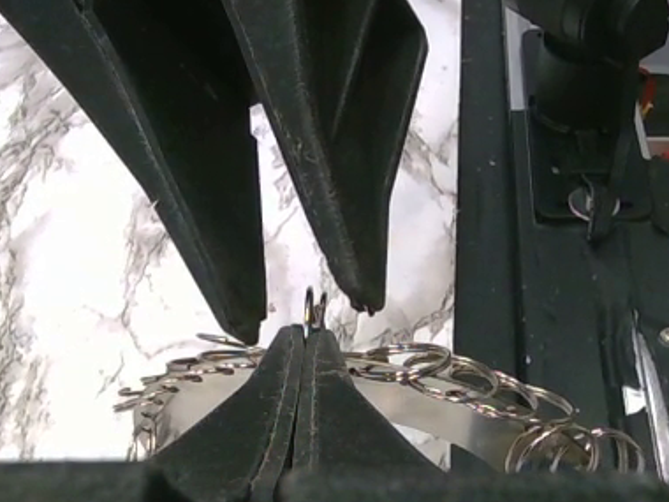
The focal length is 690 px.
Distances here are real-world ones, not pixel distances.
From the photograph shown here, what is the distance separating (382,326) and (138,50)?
265mm

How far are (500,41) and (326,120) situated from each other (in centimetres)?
45.4

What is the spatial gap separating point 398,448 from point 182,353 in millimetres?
330

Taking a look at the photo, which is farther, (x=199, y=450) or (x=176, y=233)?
(x=176, y=233)

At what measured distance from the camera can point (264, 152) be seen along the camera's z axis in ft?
1.64

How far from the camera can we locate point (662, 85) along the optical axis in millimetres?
509

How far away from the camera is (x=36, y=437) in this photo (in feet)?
1.23

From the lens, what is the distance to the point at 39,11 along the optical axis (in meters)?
0.15

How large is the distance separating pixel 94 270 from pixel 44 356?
66 mm

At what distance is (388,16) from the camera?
0.568 feet

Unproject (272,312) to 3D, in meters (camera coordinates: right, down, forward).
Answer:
(-0.037, 0.036, 0.409)

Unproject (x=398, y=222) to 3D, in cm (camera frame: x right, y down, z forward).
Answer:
(4.1, -1.8, 44.3)

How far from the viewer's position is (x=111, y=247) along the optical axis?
1.502ft

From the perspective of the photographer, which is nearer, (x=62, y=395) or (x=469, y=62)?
(x=62, y=395)

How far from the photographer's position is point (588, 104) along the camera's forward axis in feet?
1.43

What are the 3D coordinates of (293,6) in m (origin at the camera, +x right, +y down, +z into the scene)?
(-0.008, -0.047, 0.134)

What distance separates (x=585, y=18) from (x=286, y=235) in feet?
0.71

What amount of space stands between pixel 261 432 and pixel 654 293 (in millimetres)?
348

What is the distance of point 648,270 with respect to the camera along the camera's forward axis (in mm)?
393

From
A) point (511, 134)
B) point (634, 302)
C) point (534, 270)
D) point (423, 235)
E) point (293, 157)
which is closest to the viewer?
point (293, 157)

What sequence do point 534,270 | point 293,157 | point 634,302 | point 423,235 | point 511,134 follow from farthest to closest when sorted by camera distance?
point 511,134 → point 423,235 → point 534,270 → point 634,302 → point 293,157

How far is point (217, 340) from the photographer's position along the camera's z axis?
0.36 meters

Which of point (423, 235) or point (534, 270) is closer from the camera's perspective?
point (534, 270)
